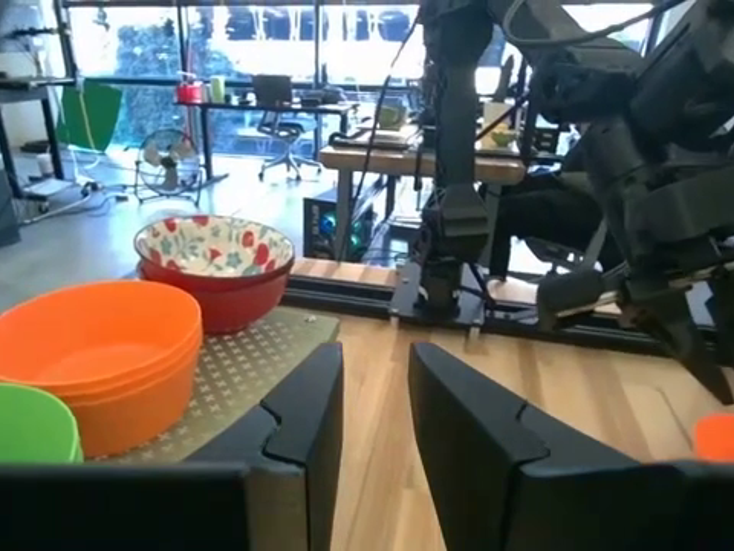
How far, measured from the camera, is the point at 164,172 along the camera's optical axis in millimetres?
4199

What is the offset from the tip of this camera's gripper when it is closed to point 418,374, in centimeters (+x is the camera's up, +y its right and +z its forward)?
(0.1, 0.7, -1.3)

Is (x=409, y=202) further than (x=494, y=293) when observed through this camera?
Yes

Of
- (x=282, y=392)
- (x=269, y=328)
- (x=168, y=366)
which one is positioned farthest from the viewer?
(x=269, y=328)

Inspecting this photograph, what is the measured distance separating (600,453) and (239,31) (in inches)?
177.77

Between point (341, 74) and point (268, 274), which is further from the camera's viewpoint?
point (341, 74)

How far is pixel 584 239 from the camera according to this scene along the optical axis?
2129 mm

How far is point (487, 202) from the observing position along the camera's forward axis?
193.7 centimetres

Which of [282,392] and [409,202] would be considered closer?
[282,392]

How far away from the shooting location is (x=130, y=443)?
0.258 metres

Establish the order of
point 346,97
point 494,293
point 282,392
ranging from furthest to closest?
point 346,97 → point 494,293 → point 282,392

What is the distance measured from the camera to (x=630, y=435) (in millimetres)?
509

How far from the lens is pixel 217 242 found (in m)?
0.430

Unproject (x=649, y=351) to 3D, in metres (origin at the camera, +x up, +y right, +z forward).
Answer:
(-0.096, 0.357, 0.649)

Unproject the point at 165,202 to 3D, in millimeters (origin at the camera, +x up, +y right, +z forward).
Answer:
(599, -1659, 3979)

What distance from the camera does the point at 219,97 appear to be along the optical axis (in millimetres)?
3989

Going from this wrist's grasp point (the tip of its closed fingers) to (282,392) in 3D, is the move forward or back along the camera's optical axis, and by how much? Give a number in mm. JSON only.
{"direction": "back", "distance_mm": 31}

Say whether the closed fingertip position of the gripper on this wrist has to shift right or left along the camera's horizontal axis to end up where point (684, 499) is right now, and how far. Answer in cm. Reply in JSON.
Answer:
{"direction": "right", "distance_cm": 2.0}

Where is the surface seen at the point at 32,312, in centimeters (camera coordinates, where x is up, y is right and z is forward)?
(-2.3, -20.6, 29.0)

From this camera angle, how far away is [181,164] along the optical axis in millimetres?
4273

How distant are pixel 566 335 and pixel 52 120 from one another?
4.645m

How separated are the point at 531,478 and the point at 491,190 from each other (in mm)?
1911

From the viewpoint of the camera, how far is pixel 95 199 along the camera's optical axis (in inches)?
157.46

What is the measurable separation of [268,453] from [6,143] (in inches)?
176.89

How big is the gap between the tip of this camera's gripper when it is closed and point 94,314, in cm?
27.2

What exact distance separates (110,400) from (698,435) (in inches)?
18.86

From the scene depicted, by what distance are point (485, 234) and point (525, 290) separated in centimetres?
19.0
